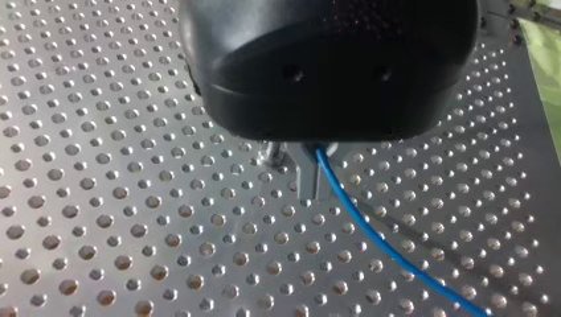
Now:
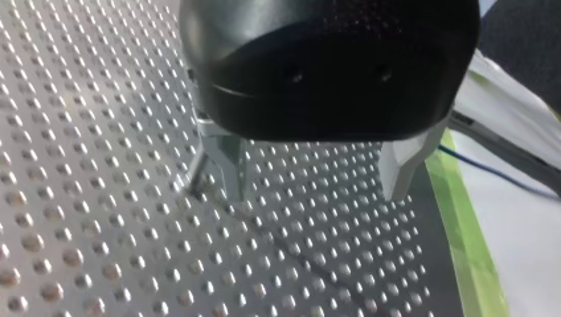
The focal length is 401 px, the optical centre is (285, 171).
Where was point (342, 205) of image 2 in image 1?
[434, 157]
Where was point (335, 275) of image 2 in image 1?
[426, 233]
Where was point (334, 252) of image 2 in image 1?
[424, 210]
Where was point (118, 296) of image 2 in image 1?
[215, 270]
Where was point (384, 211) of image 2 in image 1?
[485, 157]
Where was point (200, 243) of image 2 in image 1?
[284, 214]
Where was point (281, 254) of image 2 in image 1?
[365, 217]
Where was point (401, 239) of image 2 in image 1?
[506, 187]
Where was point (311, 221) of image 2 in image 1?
[398, 179]
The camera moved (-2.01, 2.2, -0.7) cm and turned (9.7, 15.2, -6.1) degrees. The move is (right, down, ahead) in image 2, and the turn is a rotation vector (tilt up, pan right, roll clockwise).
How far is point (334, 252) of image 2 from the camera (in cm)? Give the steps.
Match in image 1: (424, 210)
Lens distortion: small
With the camera's turn undone = (424, 210) rotated by (-9.7, -15.2, 6.1) degrees = (307, 286)
Disparity in y = 286 - 252 = 34 px
Pixels from centre = 286 - 171 = 115 px
Depth = (focal length * move down - pixels from centre * move ahead) / disparity = (401 * 2.2 - 115 * (-0.7)) / 34 = (882.2 - (-80.5)) / 34 = 962.7 / 34 = 28.3 cm
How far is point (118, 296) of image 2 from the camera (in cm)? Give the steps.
Match in image 1: (215, 270)
Lens distortion: small
With the camera's turn undone = (215, 270) rotated by (-9.7, -15.2, 6.1) degrees = (72, 344)
Disparity in y = 344 - 296 = 48 px
Pixels from centre = 344 - 171 = 173 px
Depth = (focal length * move down - pixels from centre * move ahead) / disparity = (401 * 2.2 - 173 * (-0.7)) / 48 = (882.2 - (-121.1)) / 48 = 1003.3 / 48 = 20.9 cm
